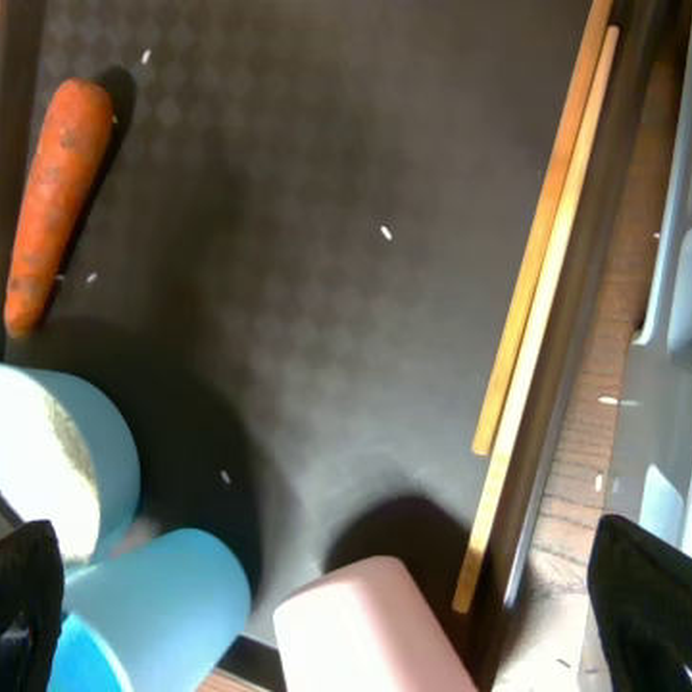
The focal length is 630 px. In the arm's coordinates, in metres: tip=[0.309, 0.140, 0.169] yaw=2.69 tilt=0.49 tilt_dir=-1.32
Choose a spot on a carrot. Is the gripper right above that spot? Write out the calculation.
Carrot: pixel (74, 141)
Going straight down, the gripper lands at: (469, 404)
Offset right in the image ~ -0.178 m
Offset up in the image ~ 0.115 m
Image right, in the arm's axes = (cos(yaw), sin(yaw)) = (cos(2.69), sin(2.69)) = (-0.900, 0.436)
Image up, in the arm's axes = (-sin(yaw), cos(yaw)) = (-0.436, -0.900)
Move = offset right * image right + offset up * image up = -0.178 * (-0.900, 0.436) + 0.115 * (-0.436, -0.900) = (0.110, -0.181) m
New position = tip + move = (0.309, 0.140) + (0.110, -0.181) = (0.419, -0.041) m
Distance to move = sqrt(0.110**2 + (-0.181)**2) = 0.212 m
Lined up (within 0.02 m)? 0.212 >= 0.02, so no
